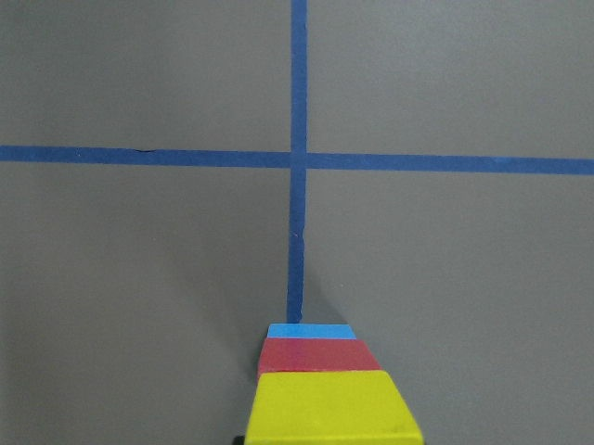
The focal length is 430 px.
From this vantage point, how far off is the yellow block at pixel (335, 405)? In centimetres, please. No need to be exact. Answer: Roughly 15 centimetres.
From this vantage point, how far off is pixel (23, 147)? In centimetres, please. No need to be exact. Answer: Roughly 27 centimetres.
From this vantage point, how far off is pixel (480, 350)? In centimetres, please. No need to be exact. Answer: Roughly 27 centimetres.
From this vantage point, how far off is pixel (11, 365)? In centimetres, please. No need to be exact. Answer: Roughly 27 centimetres.
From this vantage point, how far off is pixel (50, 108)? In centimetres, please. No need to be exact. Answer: Roughly 27 centimetres.
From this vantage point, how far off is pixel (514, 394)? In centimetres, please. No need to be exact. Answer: Roughly 27 centimetres.
